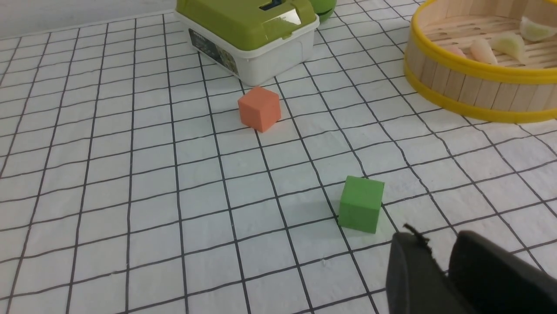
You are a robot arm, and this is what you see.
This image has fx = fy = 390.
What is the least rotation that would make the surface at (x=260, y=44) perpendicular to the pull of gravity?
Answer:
78°
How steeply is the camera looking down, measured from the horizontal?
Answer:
44°
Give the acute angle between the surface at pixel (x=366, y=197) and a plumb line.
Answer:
89°
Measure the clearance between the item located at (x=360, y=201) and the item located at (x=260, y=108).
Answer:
5.4 inches
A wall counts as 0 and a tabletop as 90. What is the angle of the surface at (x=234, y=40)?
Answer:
14°
